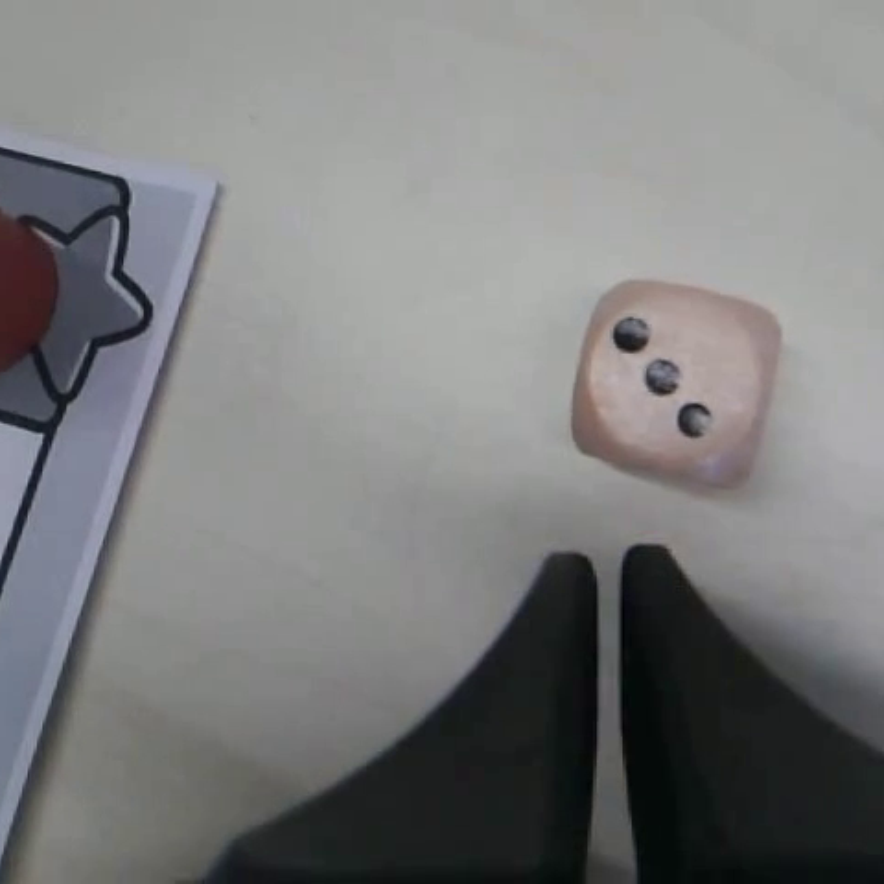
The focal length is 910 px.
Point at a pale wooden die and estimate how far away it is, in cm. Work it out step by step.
Location: (676, 369)
Edge pixels: (581, 361), (768, 401)
Apparent size = sqrt((768 - 581)**2 + (401 - 361)**2) = 191 px
Real size ~ 3.0 cm
Distance from the camera = focal length * real size / apparent size = 910 * 3.0 / 191 = 14.3 cm
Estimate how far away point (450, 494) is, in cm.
16.8
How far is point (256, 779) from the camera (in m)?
0.166
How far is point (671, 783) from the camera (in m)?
0.069
